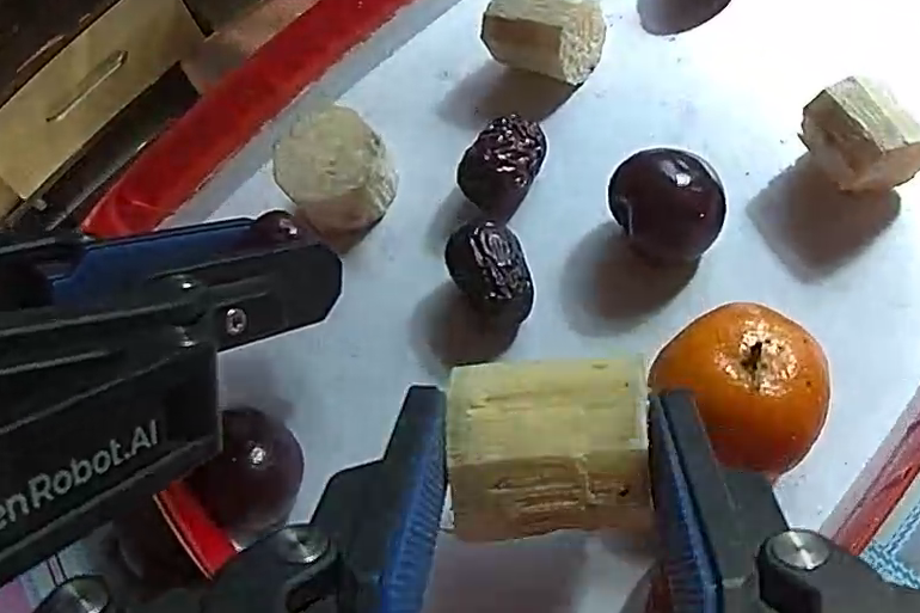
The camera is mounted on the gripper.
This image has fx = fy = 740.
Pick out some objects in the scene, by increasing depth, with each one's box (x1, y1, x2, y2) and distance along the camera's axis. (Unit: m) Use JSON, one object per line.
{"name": "dark purple plum", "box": [251, 209, 305, 246], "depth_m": 0.163}
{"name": "dark purple plum", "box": [608, 148, 726, 264], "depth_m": 0.165}
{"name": "dried red date", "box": [444, 220, 534, 327], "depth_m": 0.168}
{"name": "dried red date", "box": [458, 115, 547, 221], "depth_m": 0.186}

